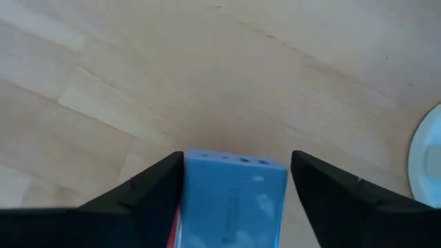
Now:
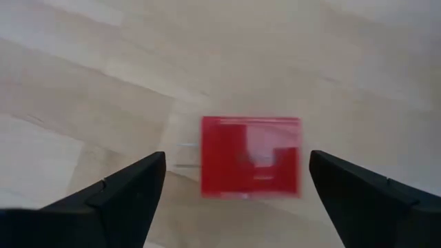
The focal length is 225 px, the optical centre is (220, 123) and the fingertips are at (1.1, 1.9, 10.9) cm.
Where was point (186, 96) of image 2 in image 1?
[147, 135]
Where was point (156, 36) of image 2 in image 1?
[119, 66]
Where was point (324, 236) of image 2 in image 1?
out of view
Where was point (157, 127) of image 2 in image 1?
[115, 165]
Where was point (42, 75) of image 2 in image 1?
out of view
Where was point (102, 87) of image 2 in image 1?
[56, 119]
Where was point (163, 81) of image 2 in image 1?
[124, 117]
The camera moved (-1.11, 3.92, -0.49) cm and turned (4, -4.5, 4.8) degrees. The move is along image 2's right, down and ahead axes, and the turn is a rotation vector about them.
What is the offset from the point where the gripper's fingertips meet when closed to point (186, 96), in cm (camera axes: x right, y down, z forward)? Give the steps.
Match in image 1: (147, 135)
Lens distortion: small
Without the rotation = (147, 135) rotated by (-4, 4.5, -4.8) degrees = (168, 156)
Disparity in y = 156 - 96 = 60 px
Pixels from centre = 156 - 123 = 33 px
Depth = (focal length * move down - pixels from centre * move ahead) / disparity = (225 * 3.92 - 33 * (-0.49)) / 60 = (882 - (-16.17)) / 60 = 898.17 / 60 = 15.0 cm
Right of the camera = (x - centre x) * depth / focal length = (186 - 220) * 15.0 / 225 = -2.3 cm
Down from the camera = (y - centre y) * depth / focal length = (96 - 123) * 15.0 / 225 = -1.8 cm
Offset = (right, down, depth) - fingertips = (-2.3, -1.8, 15.0) - (1.1, 1.9, 10.9) = (-3.4, -3.7, 4.1) cm
Would closing now pinch that exact spot? no
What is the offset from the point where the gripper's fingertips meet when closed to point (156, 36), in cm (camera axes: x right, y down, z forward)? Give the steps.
Match in image 1: (119, 66)
Lens distortion: small
Without the rotation = (119, 66) rotated by (-4, 4.5, -4.8) degrees = (137, 91)
Disparity in y = 91 - 36 = 55 px
Pixels from centre = 91 - 123 = -32 px
Depth = (focal length * move down - pixels from centre * move ahead) / disparity = (225 * 3.92 - (-32) * (-0.49)) / 55 = (882 - 15.68) / 55 = 866.32 / 55 = 15.8 cm
Right of the camera = (x - centre x) * depth / focal length = (156 - 220) * 15.8 / 225 = -4.5 cm
Down from the camera = (y - centre y) * depth / focal length = (36 - 123) * 15.8 / 225 = -6.1 cm
Offset = (right, down, depth) - fingertips = (-4.5, -6.1, 15.8) - (1.1, 1.9, 10.9) = (-5.6, -8.0, 4.9) cm
Would closing now pinch that exact spot? no
